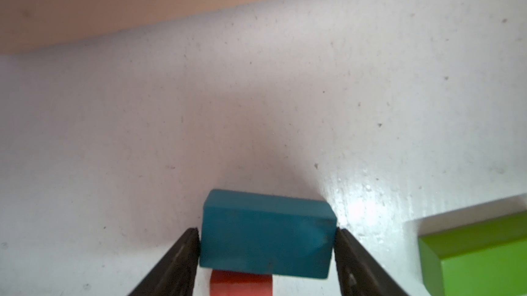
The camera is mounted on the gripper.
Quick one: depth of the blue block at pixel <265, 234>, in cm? Close to 8.9 cm.
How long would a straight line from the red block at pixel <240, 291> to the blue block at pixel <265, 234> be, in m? Just about 0.029 m.
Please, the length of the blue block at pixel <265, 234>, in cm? It measures roughly 5.7 cm.
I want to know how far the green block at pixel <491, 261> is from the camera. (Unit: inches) It's 3.6 in away.
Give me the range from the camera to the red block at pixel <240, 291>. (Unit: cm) That's 9.3 cm.
